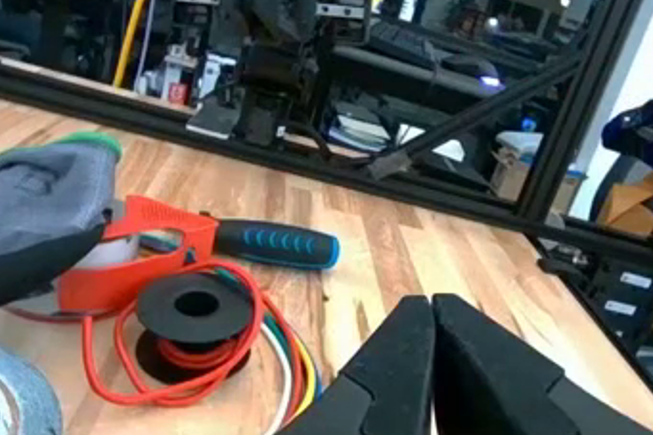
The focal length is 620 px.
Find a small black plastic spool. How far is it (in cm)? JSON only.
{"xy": [192, 305], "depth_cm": 37.5}
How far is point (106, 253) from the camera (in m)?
0.364
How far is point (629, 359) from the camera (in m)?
0.553
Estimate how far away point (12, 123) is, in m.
0.638
